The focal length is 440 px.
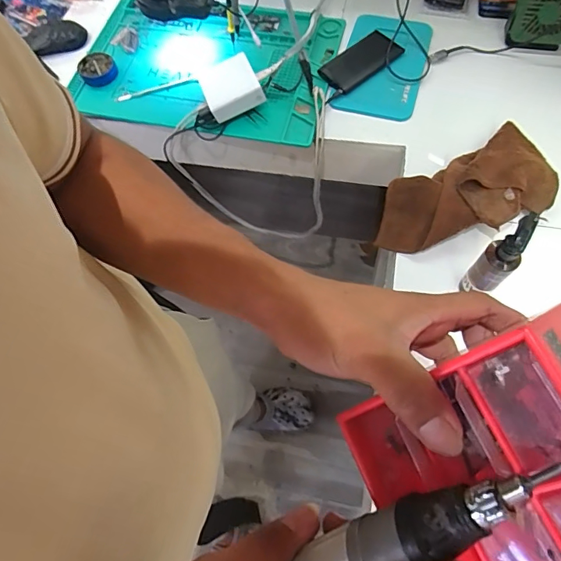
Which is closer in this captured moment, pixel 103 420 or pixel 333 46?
pixel 103 420

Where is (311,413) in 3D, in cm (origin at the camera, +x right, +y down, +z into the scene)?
(9.0, 36.0, 122.3)

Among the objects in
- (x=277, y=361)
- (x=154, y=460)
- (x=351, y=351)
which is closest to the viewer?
(x=351, y=351)

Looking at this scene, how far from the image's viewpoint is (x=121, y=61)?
75.9 cm

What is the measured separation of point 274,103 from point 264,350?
0.81 m

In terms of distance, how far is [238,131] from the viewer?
2.224ft

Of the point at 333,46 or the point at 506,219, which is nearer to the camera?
the point at 506,219

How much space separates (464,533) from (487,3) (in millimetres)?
819

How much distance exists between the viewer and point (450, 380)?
8.05 inches

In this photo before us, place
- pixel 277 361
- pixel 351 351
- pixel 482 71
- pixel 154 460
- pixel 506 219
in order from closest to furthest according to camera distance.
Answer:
pixel 351 351 → pixel 154 460 → pixel 506 219 → pixel 482 71 → pixel 277 361

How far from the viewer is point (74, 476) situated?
0.708ft

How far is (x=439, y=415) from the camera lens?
0.20m

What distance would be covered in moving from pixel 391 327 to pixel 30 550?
186 millimetres

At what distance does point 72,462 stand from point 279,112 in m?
0.60

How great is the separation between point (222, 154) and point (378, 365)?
0.63 m

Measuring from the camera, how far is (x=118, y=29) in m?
0.79

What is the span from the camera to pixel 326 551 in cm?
21.9

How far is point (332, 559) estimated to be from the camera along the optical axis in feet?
0.70

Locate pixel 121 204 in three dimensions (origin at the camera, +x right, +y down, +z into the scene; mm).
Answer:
(-114, -56, 321)

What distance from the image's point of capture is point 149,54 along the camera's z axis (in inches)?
30.18

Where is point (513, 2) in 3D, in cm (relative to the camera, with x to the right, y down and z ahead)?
(38.8, -46.2, 66.8)

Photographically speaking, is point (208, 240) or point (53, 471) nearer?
point (53, 471)

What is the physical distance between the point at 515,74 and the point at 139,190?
67.3cm
